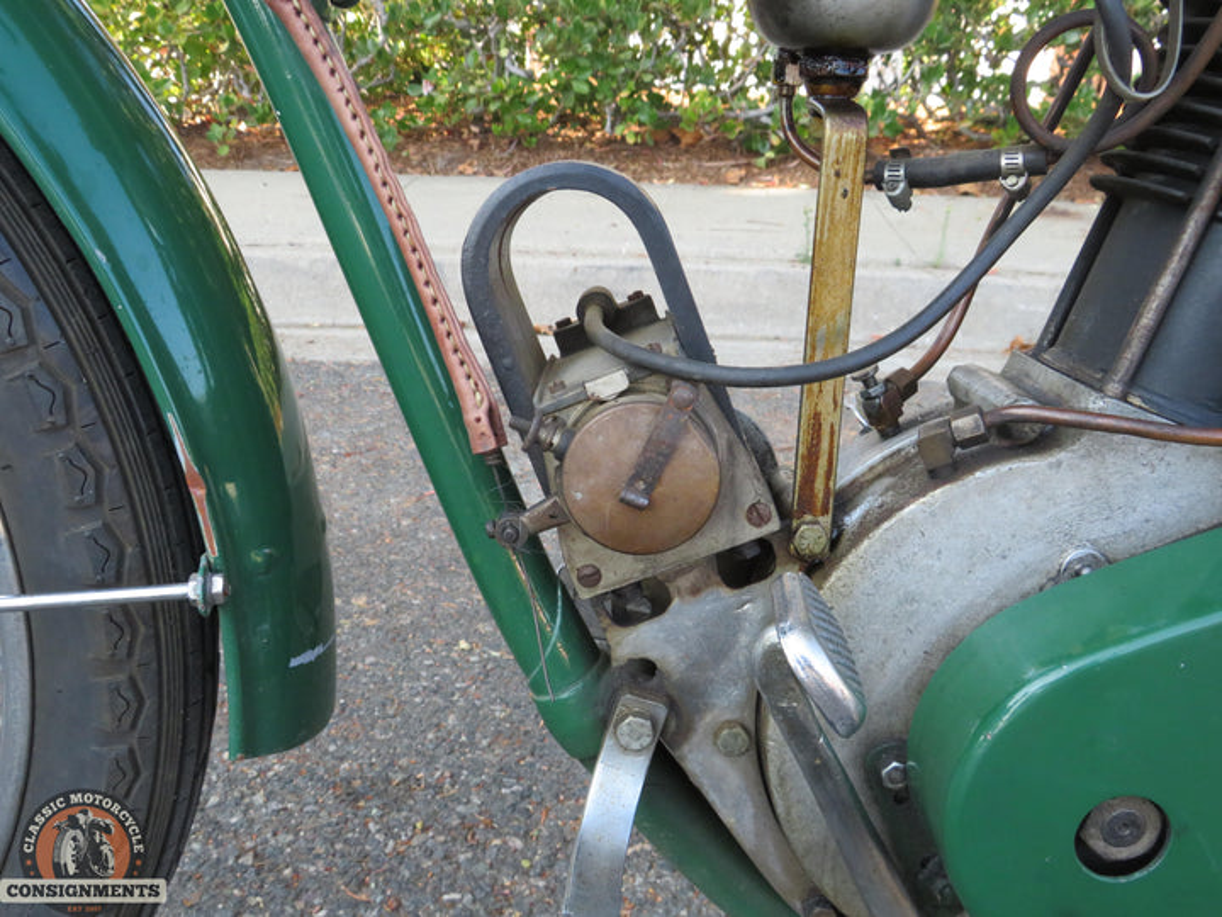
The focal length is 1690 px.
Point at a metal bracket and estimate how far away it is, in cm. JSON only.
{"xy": [827, 321], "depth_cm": 69.6}
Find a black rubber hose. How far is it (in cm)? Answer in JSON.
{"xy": [961, 167], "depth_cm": 67.7}
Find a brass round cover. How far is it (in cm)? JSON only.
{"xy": [615, 469], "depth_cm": 68.7}
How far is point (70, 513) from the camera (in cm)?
69.5
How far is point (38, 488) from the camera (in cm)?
68.9
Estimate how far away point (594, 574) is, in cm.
71.6
